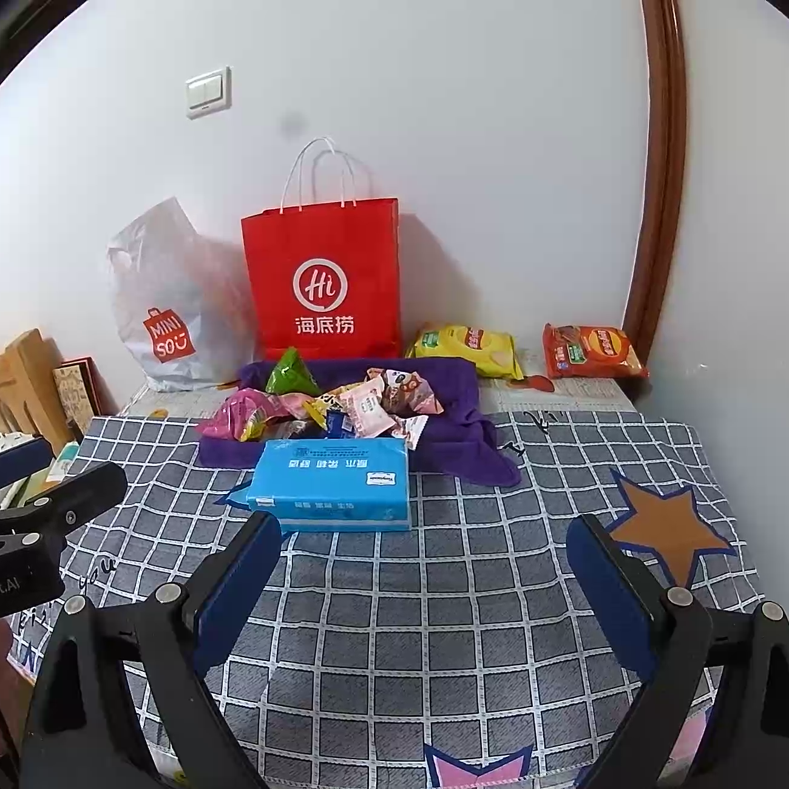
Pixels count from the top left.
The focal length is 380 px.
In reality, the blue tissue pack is 9.4 cm wide.
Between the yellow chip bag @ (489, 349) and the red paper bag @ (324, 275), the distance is 28.8 cm.
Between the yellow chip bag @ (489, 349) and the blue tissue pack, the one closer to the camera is the blue tissue pack.
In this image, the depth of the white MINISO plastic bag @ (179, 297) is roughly 45.8 cm.
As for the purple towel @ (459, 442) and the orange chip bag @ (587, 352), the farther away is the orange chip bag.
